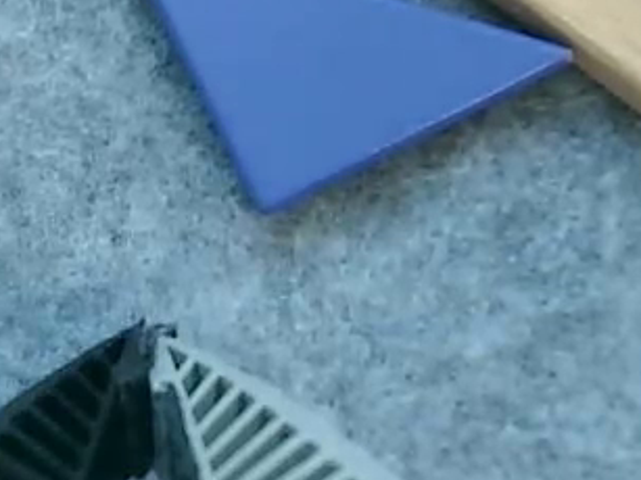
How far does the dark blue triangle seen at (341, 67) lie from the point of view of this shot in meters? Leave out the unit. 0.127
Find the distance between the dark blue triangle seen at (341, 67) and pixel (376, 249). Give it in meters. Leave out the unit. 0.026
What is the distance between pixel (312, 405) and pixel (422, 305), measured point to point in meters? Leave out the unit. 0.021
I want to know how far pixel (339, 172) is from the camera. Give it in meters. Leave out the unit. 0.126
For this image, determine the depth of pixel (376, 249). Give it in meters. Leave out the unit. 0.134
How far away does pixel (406, 128) sit from the point where this was shot in meters? Leave out the unit. 0.126
